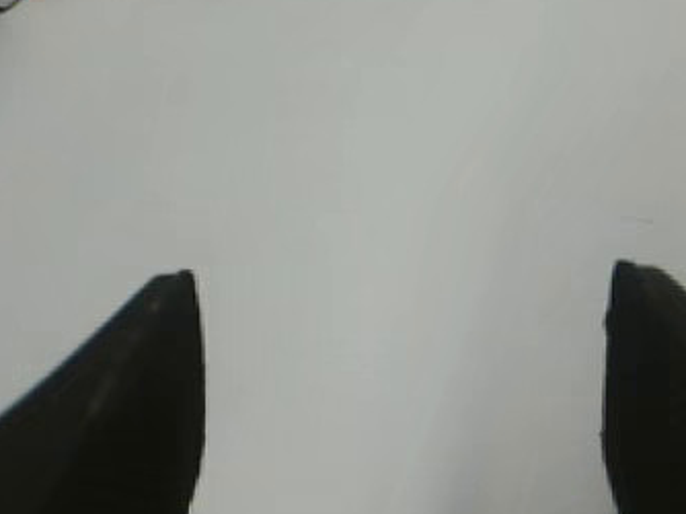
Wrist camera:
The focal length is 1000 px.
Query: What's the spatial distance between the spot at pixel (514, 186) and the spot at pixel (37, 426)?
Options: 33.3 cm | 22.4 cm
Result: 33.3 cm
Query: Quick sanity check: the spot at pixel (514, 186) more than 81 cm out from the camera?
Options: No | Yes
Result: No
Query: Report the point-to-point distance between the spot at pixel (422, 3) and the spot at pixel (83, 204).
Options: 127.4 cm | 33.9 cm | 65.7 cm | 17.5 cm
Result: 17.5 cm
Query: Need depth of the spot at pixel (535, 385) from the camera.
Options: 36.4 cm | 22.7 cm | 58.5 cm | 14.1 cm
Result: 36.4 cm
